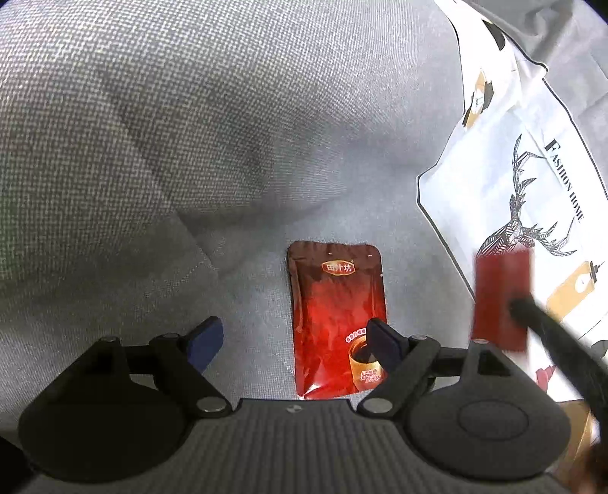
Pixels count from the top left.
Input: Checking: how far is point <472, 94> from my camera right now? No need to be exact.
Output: Around 16 centimetres.
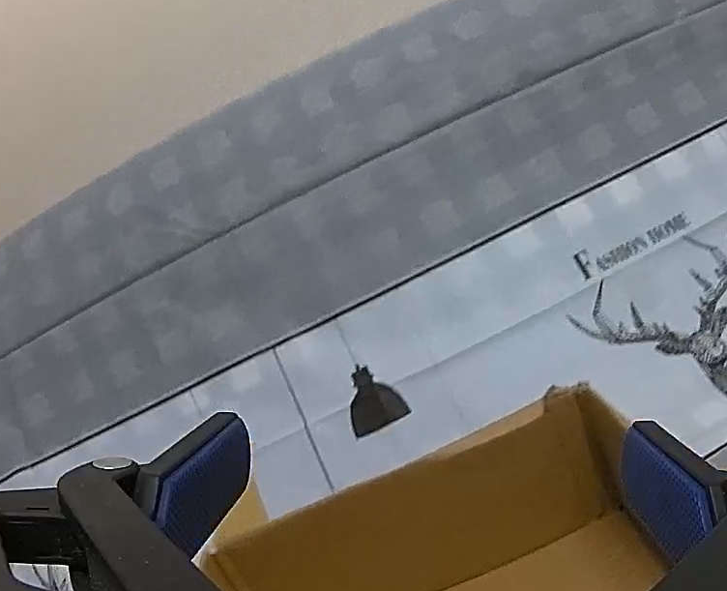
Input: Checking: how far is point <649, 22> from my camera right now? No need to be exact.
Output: Around 73 centimetres.
